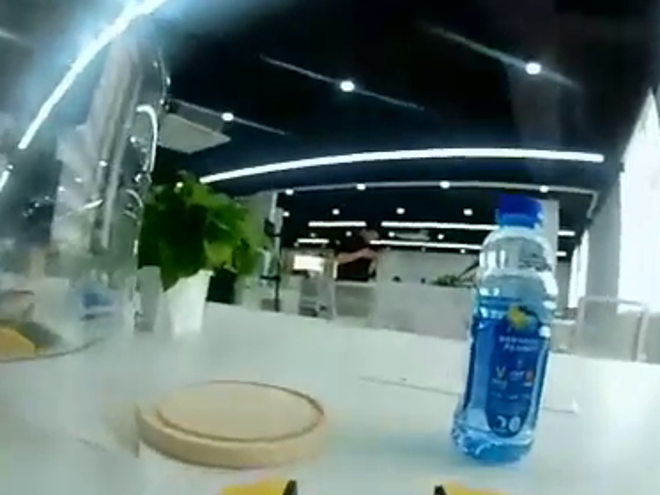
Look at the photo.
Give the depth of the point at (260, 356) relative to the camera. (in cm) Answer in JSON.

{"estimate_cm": 58}

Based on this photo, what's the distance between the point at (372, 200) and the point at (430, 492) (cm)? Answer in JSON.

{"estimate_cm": 475}

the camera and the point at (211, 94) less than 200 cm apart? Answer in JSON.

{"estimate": false}

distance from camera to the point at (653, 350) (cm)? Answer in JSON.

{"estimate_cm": 162}

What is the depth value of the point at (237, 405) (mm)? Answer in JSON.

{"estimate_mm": 288}

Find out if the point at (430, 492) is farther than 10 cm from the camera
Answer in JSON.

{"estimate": true}

